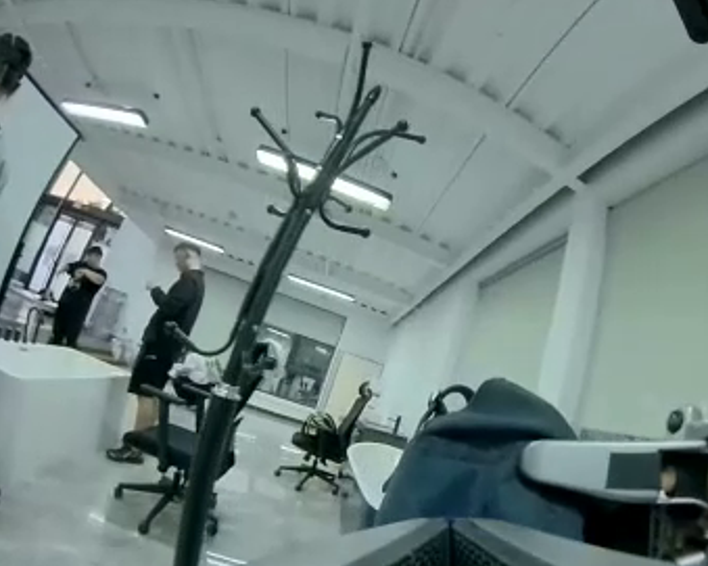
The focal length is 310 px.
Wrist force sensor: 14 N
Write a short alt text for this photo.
A tilted view of a bright indoor workspace with a dark coat stand in front and two people standing in the background.
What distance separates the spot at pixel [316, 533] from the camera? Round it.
1.9 m
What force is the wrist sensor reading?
The wrist sensor is reading 14 N.
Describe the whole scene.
This is a bright indoor space with a white ceiling, long ceiling lights and a shiny floor, seen at a tilt. A dark coat stand rises through the middle, with wheeled office chairs behind it and a dark draped item at the lower right. Two people in dark clothes stand on the left side.
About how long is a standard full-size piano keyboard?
About 1.2 metres
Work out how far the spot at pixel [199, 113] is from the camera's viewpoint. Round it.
3.1 m
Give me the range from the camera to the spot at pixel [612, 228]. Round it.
1.6 m
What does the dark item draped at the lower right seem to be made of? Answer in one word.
Fabric
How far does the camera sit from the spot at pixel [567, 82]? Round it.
1.5 m
